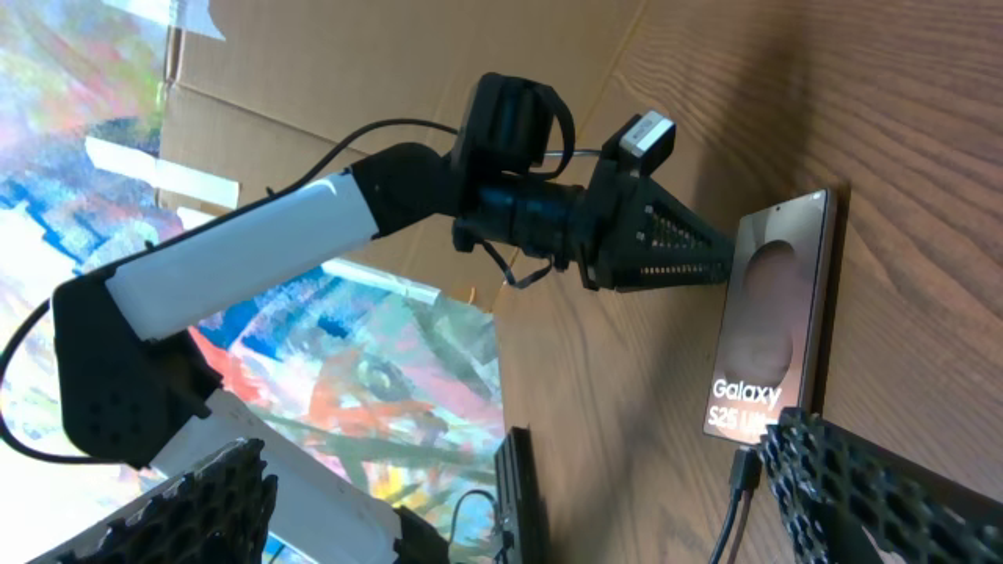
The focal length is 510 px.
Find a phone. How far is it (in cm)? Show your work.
Location: (774, 303)
Opposite edges: (751, 442), (794, 200)
Apparent size = √((794 - 751)² + (442 - 200)²) = 246 px
Actual size ≈ 15.6 cm
Depth = focal length · actual size / apparent size = 510 · 15.6 / 246 = 32.3 cm
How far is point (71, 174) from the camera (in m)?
0.835
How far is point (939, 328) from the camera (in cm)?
23.2
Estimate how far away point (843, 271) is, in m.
0.287
